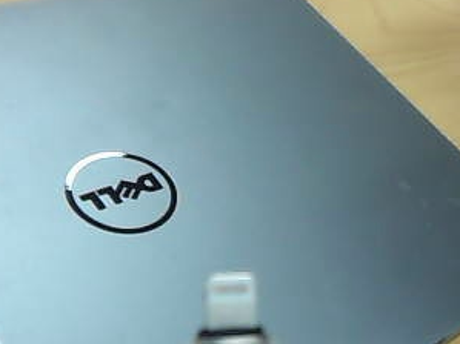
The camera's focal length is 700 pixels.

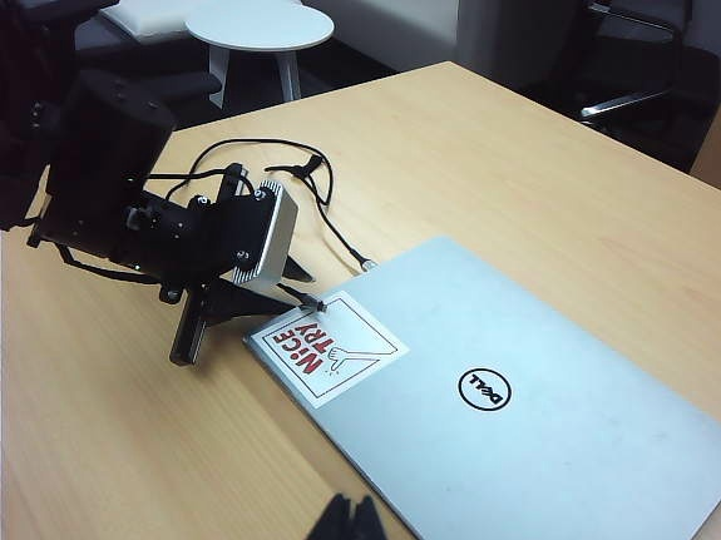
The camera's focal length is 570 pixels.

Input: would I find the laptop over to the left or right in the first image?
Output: Left.
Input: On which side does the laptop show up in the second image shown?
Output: Right.
